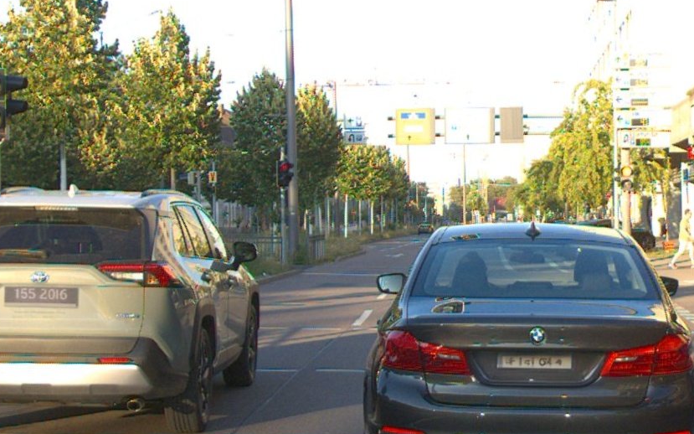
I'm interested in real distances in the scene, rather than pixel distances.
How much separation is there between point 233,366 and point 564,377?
5.92 metres

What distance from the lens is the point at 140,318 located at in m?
8.81

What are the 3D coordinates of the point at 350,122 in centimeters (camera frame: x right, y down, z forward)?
(19, -497, 7511)

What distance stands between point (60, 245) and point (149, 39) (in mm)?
24306

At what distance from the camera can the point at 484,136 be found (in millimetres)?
74365

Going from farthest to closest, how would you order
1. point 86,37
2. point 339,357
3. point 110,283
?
point 86,37 > point 339,357 > point 110,283

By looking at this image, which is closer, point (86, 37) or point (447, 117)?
point (86, 37)

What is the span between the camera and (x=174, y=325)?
8.95 metres

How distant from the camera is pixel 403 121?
246 feet

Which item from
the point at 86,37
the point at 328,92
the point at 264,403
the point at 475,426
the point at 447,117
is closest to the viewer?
the point at 475,426

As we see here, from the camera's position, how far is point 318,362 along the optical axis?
14079mm

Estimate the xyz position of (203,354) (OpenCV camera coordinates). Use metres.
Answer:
(-1.01, 0.93, 9.73)

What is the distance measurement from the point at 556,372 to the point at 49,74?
2170 cm

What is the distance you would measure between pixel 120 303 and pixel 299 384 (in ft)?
12.0

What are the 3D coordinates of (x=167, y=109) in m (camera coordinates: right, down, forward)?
(-4.48, -2.58, 34.43)

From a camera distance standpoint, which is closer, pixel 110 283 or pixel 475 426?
pixel 475 426

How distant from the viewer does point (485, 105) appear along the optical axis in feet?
244

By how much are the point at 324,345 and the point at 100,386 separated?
24.3 feet

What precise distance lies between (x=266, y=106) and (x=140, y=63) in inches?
669

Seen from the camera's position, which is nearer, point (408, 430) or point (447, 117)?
point (408, 430)

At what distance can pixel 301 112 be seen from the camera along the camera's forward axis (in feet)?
174

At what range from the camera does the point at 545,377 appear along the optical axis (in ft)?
21.3

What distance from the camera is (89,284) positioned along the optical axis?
876 centimetres
